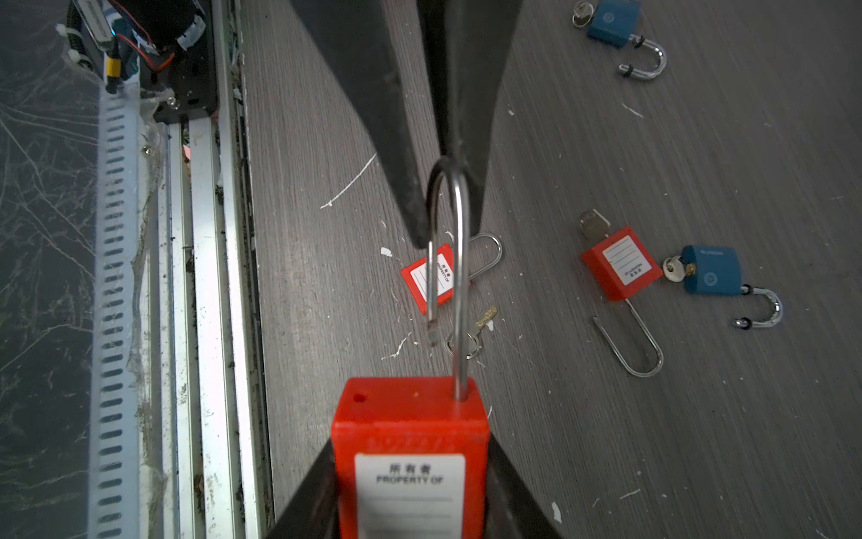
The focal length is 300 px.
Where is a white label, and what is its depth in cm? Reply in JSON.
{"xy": [408, 487], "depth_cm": 7.5}
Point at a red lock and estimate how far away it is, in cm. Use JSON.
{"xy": [624, 268], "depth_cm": 24.1}
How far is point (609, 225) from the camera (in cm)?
27.0
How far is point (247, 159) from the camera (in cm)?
29.7
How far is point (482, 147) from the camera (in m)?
0.07
